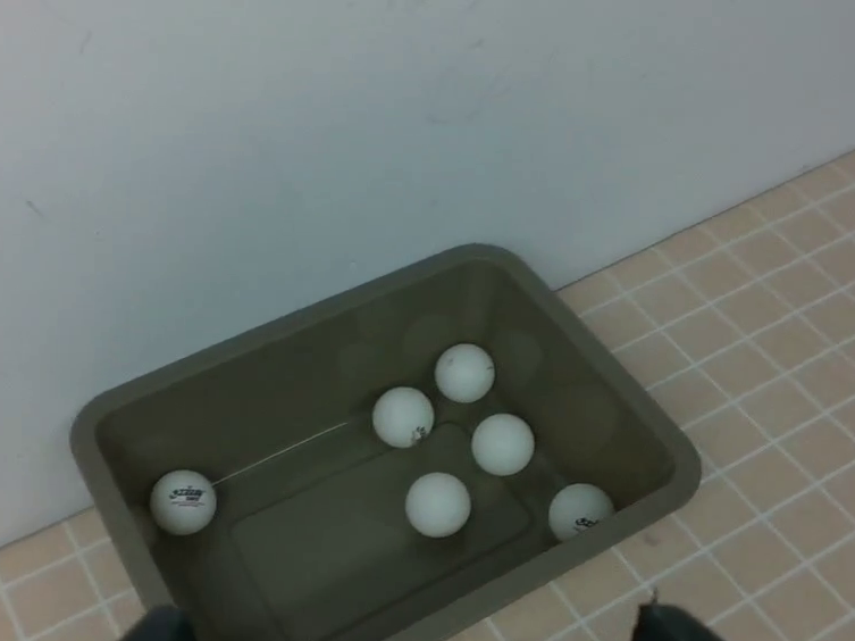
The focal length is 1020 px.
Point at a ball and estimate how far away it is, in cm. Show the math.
Position in the image: (437, 500)
Edge pixels: (405, 511), (469, 498)
Apparent size = √((469 - 405)² + (511 - 498)²) = 65 px
True size ≈ 4.0 cm
Depth = focal length · true size / apparent size = 1020 · 4.0 / 65 = 62.8 cm
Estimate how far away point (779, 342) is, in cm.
74.7
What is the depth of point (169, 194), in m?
0.52
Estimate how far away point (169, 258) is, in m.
0.55
